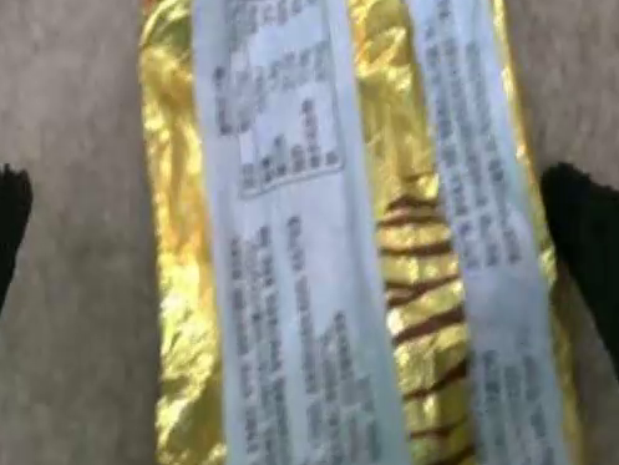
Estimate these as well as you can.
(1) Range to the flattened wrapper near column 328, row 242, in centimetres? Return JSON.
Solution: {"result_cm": 11.7}
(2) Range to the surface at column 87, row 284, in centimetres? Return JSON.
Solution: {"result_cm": 13.1}
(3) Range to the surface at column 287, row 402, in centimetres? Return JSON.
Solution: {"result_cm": 11.5}
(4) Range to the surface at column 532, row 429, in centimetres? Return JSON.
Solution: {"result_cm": 11.2}
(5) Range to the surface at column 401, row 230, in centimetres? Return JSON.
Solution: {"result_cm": 11.5}
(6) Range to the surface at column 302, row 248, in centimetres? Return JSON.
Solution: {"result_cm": 11.8}
